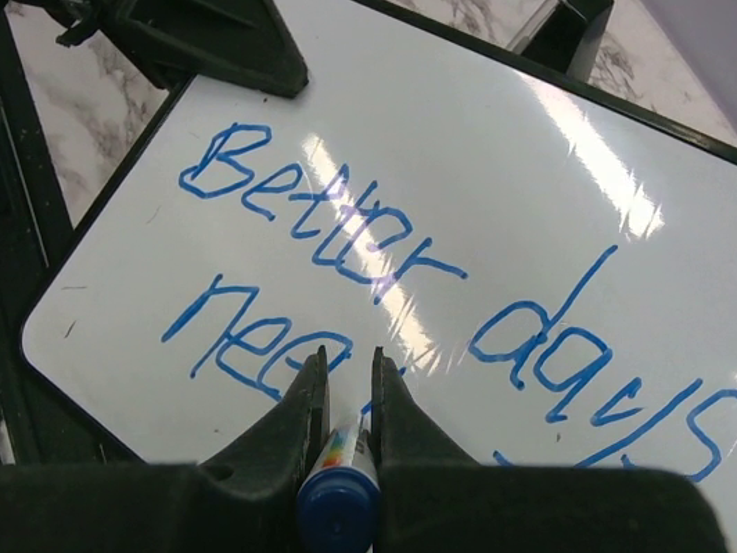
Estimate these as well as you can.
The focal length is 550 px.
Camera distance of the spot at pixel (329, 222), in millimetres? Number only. 208
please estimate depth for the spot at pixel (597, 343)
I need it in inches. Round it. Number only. 7
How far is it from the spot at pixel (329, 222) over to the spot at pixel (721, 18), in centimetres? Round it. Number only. 63
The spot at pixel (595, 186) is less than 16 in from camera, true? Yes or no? yes
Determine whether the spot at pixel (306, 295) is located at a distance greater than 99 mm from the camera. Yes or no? yes
